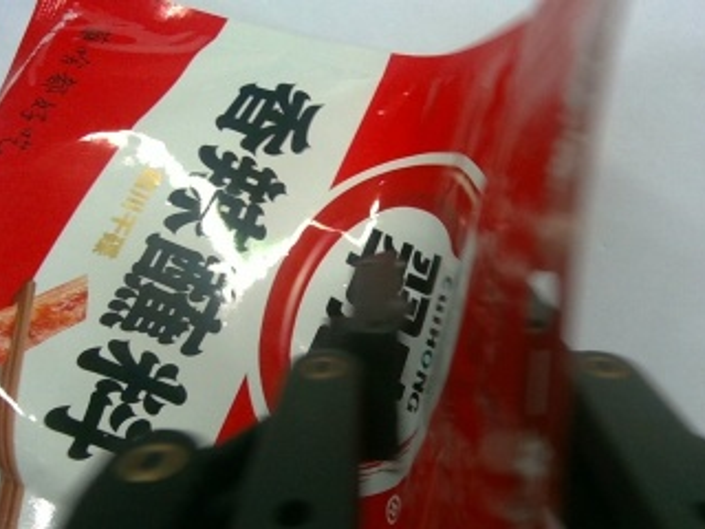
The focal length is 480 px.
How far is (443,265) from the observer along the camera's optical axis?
0.353 ft

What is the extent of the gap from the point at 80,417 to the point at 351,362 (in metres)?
0.079

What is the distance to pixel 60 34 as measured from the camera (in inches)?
6.46

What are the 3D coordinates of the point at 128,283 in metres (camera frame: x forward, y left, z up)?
(0.128, 0.057, -0.005)

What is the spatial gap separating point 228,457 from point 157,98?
122mm

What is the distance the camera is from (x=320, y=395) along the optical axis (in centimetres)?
6.8

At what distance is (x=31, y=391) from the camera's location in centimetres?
12.1

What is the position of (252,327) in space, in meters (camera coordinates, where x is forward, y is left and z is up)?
(0.125, 0.025, -0.016)

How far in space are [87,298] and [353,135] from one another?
83 millimetres

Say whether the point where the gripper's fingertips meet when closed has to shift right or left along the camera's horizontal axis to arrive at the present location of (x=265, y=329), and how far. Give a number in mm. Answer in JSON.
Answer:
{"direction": "left", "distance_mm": 40}

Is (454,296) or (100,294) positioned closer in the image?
(454,296)

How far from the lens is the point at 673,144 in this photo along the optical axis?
0.123 m

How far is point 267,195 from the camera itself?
136mm

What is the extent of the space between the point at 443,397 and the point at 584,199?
0.210 feet

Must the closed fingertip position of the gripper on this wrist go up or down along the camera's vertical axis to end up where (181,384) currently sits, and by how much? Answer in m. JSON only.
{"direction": "down", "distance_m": 0.023}

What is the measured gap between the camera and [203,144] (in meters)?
0.141

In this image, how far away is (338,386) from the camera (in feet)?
0.230

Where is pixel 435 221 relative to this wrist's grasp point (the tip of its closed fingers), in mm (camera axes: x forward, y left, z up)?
(10, -3, 17)

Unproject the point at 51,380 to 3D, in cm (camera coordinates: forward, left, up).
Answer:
(12.2, 7.2, -2.8)

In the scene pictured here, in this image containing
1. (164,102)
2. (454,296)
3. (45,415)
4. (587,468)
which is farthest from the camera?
(164,102)

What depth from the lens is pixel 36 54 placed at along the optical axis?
0.161m

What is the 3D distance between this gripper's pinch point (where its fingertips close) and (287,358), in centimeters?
3.9

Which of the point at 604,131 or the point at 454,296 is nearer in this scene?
the point at 454,296

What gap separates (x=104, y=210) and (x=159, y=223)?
0.015m

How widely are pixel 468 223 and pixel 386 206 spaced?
0.031 meters

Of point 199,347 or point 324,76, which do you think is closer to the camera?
point 199,347

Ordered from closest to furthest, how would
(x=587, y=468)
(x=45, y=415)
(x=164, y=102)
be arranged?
1. (x=587, y=468)
2. (x=45, y=415)
3. (x=164, y=102)
